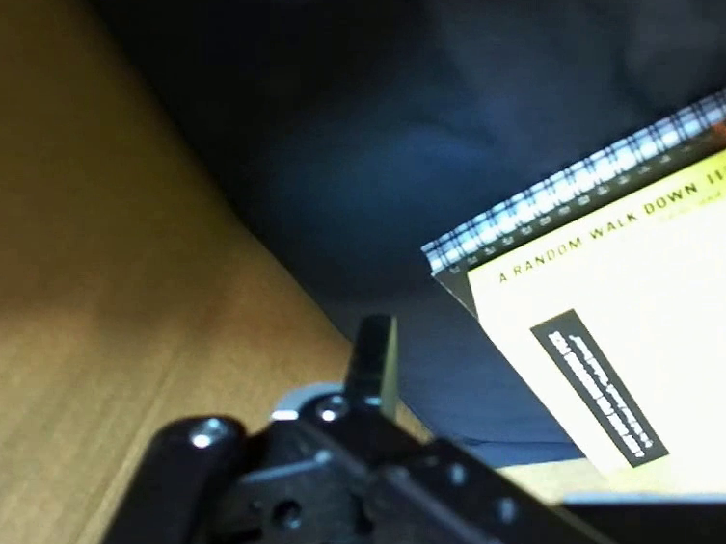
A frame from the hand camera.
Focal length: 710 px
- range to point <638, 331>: 28.3 cm
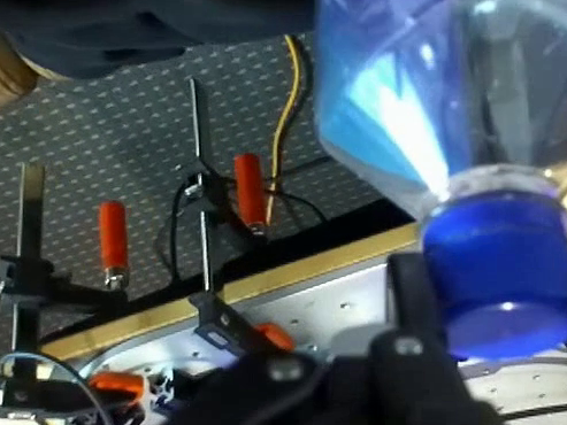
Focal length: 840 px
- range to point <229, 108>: 145.6 cm
